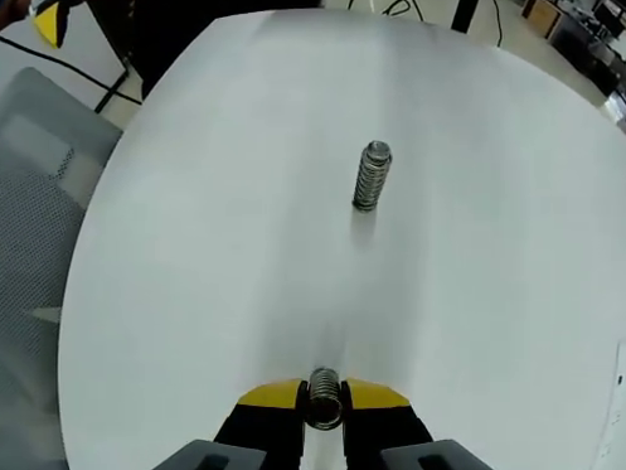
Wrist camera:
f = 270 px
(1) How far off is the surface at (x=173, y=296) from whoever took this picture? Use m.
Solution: The camera is 0.159 metres from the surface at (x=173, y=296).
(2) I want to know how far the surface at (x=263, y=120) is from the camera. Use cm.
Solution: I'd estimate 20.9 centimetres.
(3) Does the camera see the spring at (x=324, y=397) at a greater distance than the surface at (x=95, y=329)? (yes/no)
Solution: No
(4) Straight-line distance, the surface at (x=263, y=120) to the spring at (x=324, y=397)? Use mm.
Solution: Straight line: 205 millimetres.
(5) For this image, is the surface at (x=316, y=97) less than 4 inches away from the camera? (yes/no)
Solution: No
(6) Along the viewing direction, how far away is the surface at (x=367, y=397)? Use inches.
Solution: About 3.3 inches.
